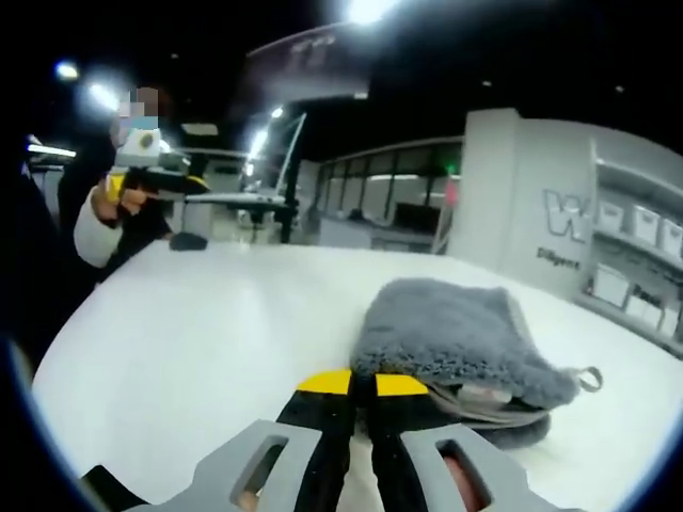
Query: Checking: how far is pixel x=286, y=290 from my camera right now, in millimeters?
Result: 347
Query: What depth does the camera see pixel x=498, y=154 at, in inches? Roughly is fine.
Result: 78
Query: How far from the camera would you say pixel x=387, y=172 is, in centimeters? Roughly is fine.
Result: 430
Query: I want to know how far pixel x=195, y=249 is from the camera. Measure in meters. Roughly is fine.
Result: 0.43
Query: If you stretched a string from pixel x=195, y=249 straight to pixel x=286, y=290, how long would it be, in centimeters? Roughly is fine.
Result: 29
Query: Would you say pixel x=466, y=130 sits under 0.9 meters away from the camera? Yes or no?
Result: no
